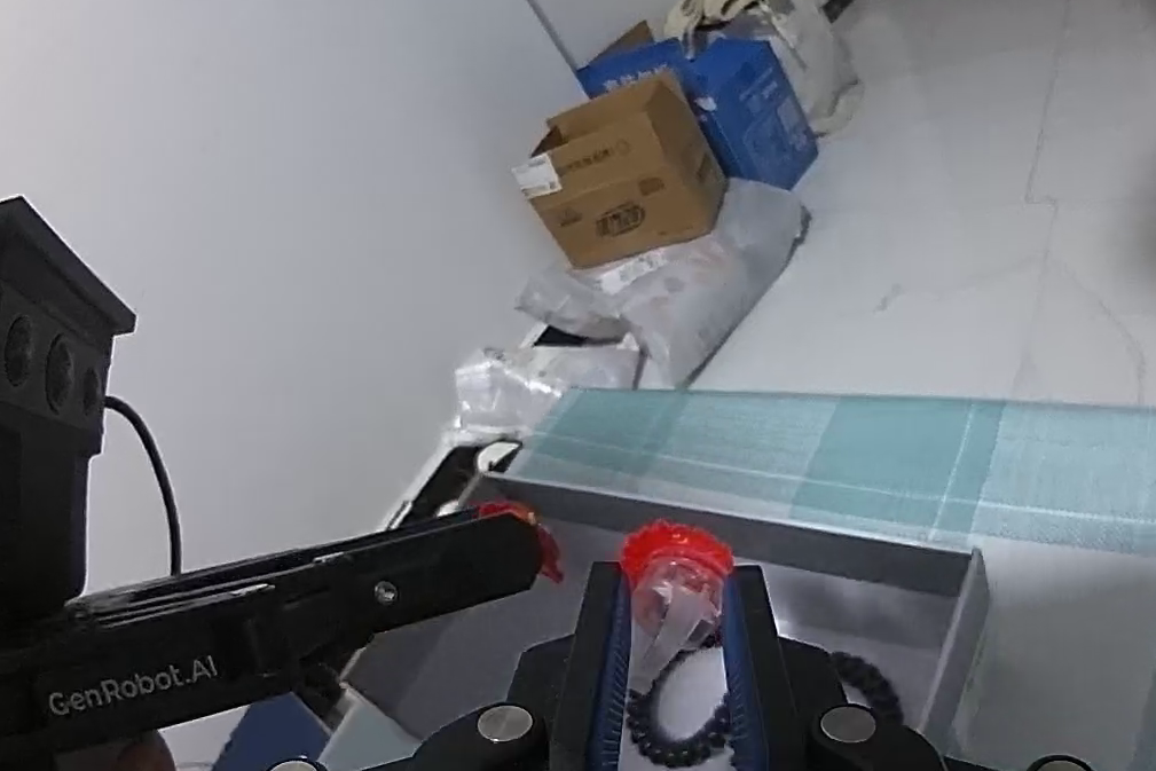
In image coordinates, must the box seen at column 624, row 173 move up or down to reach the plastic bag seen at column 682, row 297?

Down.

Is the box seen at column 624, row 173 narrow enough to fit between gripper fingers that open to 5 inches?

No.

